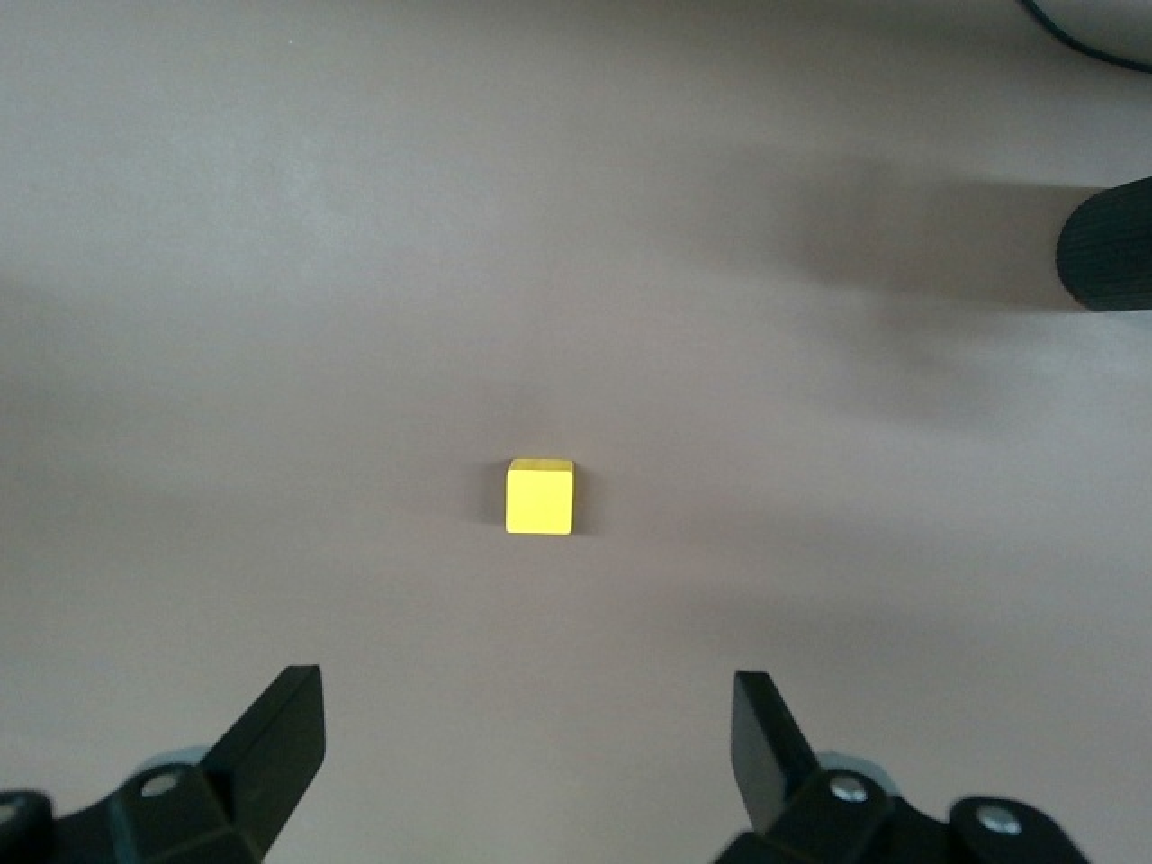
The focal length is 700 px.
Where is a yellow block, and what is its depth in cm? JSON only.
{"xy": [542, 485], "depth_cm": 51.8}
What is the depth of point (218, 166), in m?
0.54
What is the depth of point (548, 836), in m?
0.62
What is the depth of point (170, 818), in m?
0.10
